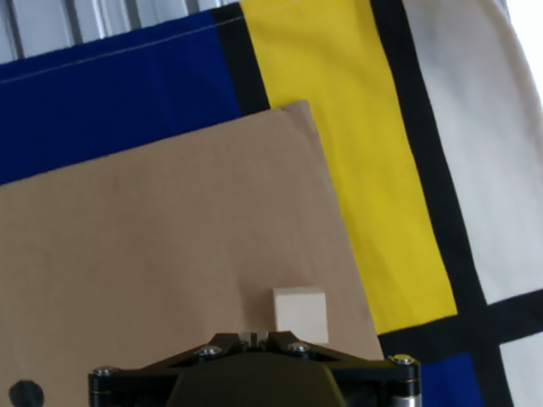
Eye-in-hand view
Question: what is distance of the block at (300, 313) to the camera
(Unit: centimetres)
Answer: 30.9cm.

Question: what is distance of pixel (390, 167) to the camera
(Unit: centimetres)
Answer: 34.4cm.

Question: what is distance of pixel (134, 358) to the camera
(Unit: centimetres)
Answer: 33.3cm.

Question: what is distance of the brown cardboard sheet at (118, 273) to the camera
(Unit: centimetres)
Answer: 33.3cm.

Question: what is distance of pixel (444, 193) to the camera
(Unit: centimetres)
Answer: 34.5cm.

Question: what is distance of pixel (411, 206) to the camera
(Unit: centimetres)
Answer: 34.4cm.

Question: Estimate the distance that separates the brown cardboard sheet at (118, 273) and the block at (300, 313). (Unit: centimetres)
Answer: 12.2cm.

